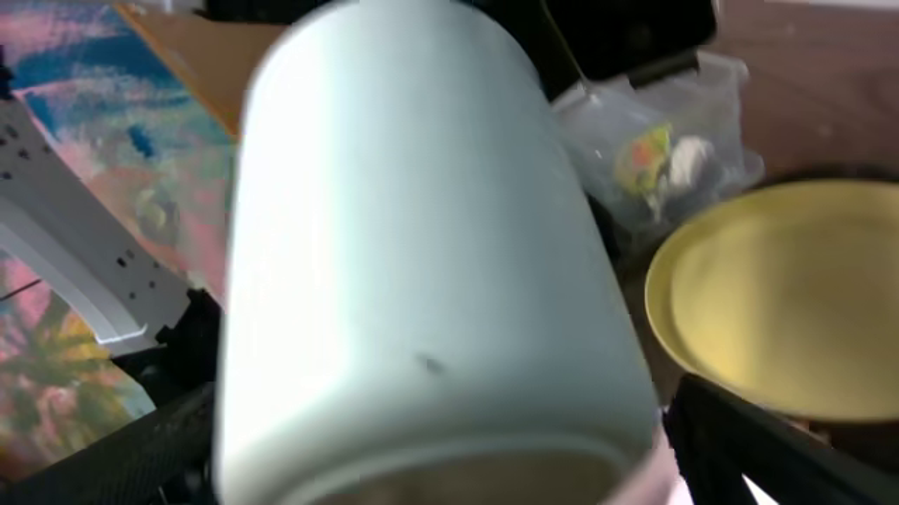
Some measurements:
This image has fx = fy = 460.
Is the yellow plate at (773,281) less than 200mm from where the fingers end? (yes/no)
no
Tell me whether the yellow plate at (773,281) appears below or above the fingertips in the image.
above
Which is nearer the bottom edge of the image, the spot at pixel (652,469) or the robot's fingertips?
the spot at pixel (652,469)
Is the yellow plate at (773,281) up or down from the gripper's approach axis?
down
